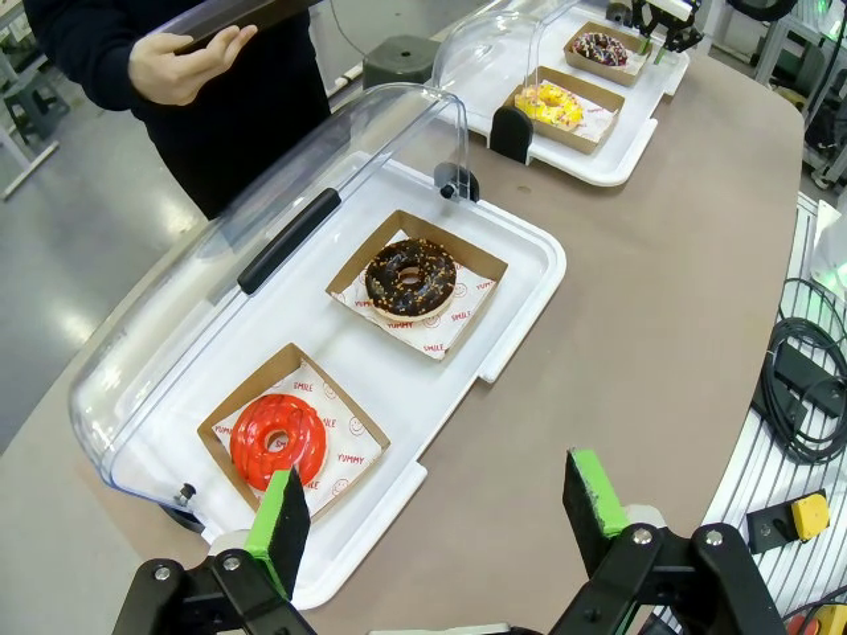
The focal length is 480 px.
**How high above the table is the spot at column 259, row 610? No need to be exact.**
35 cm.

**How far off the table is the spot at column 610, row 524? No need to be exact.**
32 cm.

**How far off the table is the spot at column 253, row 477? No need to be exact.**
4 cm.

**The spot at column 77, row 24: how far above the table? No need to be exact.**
30 cm.

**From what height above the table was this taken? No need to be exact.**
44 cm.

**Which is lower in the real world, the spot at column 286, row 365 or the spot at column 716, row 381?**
The spot at column 716, row 381.

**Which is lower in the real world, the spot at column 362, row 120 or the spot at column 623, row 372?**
The spot at column 623, row 372.

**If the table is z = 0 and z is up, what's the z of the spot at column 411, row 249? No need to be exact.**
3 cm.

